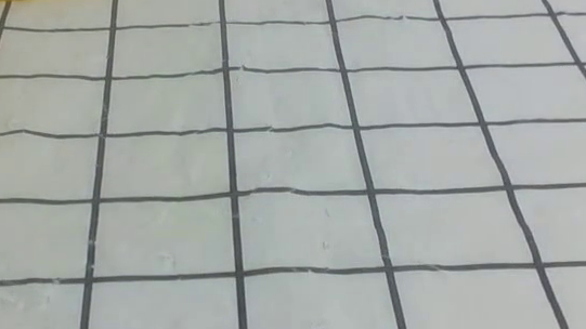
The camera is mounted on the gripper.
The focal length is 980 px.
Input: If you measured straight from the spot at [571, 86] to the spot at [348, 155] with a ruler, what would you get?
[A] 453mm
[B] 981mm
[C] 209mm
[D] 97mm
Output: D
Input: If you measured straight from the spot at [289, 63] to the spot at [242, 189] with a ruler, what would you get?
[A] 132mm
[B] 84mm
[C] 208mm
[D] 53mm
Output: B
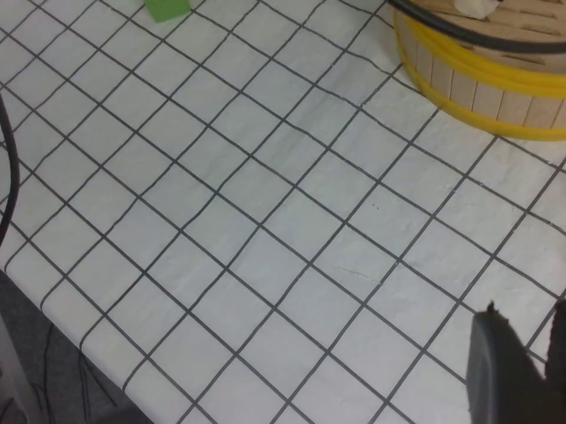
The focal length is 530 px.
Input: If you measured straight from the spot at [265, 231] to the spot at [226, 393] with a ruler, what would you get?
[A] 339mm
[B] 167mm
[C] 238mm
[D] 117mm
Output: D
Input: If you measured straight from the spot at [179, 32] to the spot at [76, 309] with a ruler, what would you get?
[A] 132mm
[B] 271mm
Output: B
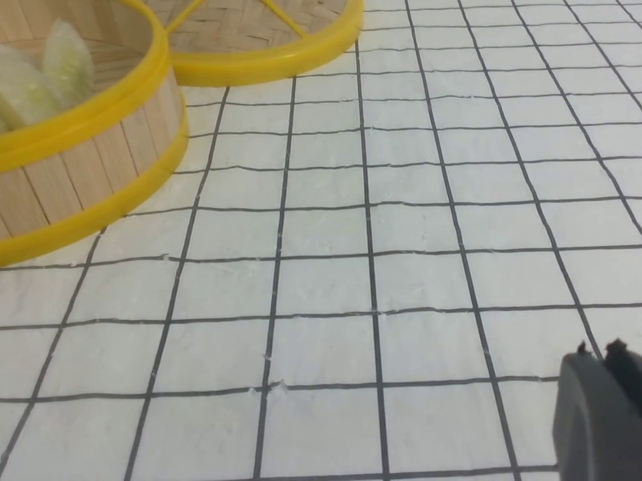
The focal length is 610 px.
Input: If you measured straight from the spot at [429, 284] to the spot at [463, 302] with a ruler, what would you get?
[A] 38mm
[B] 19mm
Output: B
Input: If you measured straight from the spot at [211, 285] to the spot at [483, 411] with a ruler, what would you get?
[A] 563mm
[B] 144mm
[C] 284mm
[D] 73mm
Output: B
